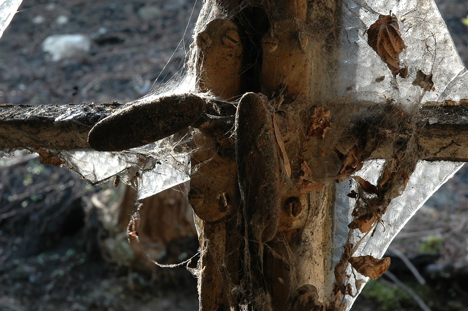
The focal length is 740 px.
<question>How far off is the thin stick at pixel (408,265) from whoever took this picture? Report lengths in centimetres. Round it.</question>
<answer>144 centimetres</answer>
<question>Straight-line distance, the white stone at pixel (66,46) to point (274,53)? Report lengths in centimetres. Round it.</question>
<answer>130 centimetres</answer>
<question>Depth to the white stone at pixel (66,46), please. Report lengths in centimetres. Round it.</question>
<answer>188 centimetres</answer>
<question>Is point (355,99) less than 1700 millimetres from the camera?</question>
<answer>yes</answer>
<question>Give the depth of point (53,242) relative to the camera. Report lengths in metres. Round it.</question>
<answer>1.65 metres</answer>
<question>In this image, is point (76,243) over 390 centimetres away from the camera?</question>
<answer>no</answer>
